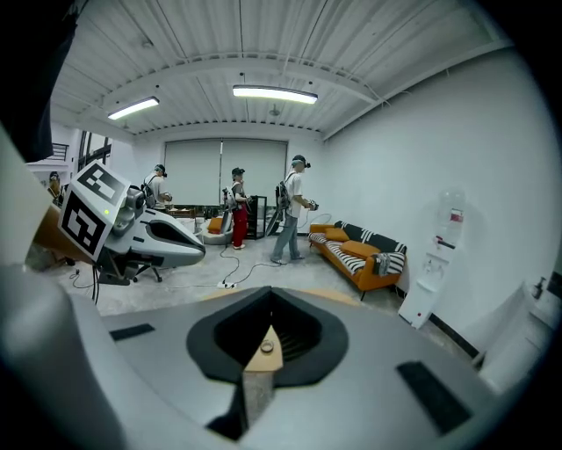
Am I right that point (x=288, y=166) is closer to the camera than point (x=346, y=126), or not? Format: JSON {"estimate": false}
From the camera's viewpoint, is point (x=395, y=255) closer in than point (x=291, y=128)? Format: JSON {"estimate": true}
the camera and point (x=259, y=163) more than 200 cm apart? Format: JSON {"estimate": true}
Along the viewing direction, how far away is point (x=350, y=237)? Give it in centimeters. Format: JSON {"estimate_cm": 217}
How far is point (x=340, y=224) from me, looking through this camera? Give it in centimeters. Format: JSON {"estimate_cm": 262}
